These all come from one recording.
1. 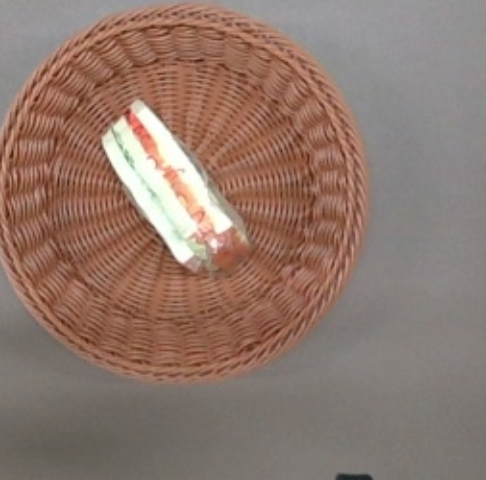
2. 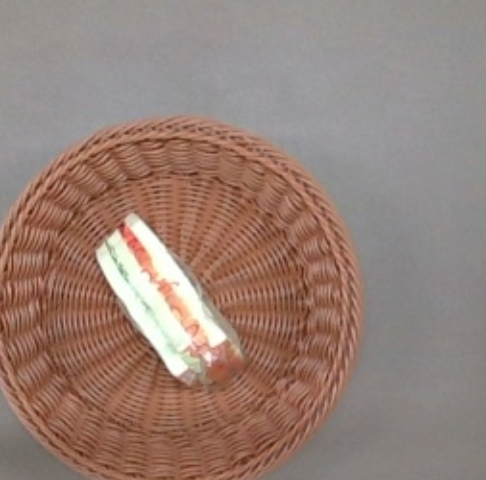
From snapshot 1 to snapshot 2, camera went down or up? up
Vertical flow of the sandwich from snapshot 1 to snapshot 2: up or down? down
